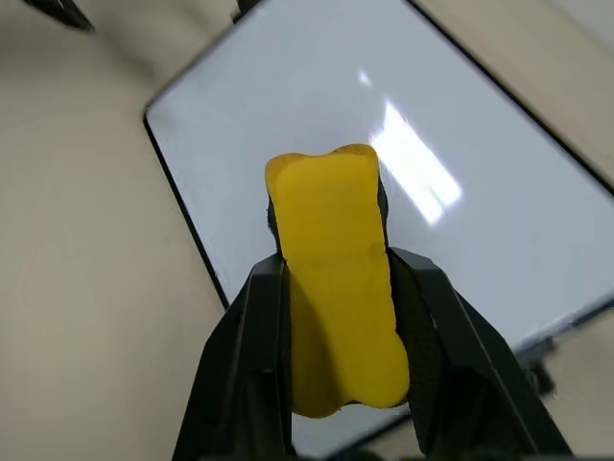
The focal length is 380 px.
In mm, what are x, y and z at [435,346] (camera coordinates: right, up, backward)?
(24, -21, -67)

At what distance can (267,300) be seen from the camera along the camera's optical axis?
75mm

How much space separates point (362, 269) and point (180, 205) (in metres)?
0.20

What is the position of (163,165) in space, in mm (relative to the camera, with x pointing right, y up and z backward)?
(-99, 46, -269)

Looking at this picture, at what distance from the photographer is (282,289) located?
0.260ft

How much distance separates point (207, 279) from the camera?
23.7 centimetres

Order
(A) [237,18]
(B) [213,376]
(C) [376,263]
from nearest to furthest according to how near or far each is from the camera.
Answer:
(B) [213,376], (C) [376,263], (A) [237,18]

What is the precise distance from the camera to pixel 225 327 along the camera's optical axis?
0.07 m

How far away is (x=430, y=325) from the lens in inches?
2.70

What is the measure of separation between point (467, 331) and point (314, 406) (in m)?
0.04

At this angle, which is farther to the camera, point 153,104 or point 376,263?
point 153,104

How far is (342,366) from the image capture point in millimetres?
82

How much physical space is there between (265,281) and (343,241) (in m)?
0.02

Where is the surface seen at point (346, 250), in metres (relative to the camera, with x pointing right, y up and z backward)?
(0.010, -0.005, -0.088)

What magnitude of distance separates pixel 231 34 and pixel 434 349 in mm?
265

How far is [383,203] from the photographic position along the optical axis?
10.1 cm

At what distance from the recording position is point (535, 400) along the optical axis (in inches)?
2.30

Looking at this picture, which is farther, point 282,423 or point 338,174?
point 338,174

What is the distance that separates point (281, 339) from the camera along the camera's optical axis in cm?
6.7

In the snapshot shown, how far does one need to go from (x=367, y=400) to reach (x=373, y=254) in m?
0.03

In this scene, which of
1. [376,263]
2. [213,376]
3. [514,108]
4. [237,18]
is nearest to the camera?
[213,376]

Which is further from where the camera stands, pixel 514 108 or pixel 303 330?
pixel 514 108
